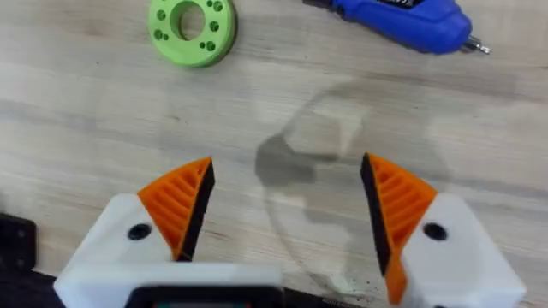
Which has the lower depth value, the bench at column 86, row 102 or point column 363, row 127?
=> Point column 363, row 127
Are the camera and point column 248, row 110 separated by more than 44 centimetres?
=> No
What's the z-distance of point column 45, row 159 from the camera?
=> 39.1 centimetres
how far the bench at column 86, row 102 from point column 117, row 86
=> 4.7 centimetres
From this vantage point, how far off is point column 117, row 86?
=> 35.9 centimetres
Distance of point column 54, row 52 from the lens?
=> 36.7 centimetres
Check whether the distance from the camera to point column 182, row 33 exceeds 75 centimetres.
=> No
Distance from point column 302, row 269 to point column 54, row 52?
=> 38.3 centimetres
